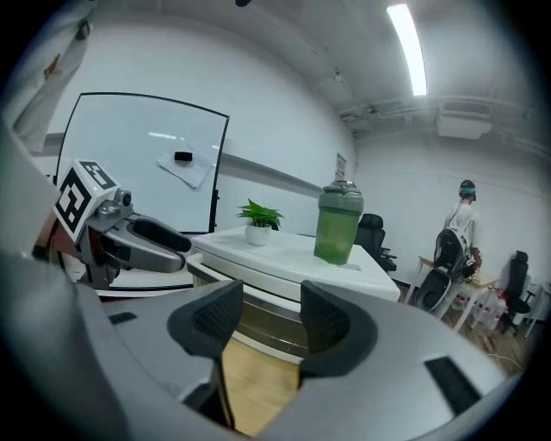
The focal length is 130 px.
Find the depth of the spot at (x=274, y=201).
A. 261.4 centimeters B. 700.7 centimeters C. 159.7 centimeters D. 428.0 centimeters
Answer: C. 159.7 centimeters
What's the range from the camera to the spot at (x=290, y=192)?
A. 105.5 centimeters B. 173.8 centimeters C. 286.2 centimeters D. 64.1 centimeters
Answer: B. 173.8 centimeters
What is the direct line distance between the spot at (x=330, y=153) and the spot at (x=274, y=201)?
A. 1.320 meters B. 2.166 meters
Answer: A. 1.320 meters
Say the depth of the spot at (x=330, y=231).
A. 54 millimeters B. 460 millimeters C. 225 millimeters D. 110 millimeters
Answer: C. 225 millimeters
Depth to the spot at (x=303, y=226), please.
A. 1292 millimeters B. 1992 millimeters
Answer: B. 1992 millimeters
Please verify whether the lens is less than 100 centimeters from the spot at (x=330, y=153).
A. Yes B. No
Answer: B. No
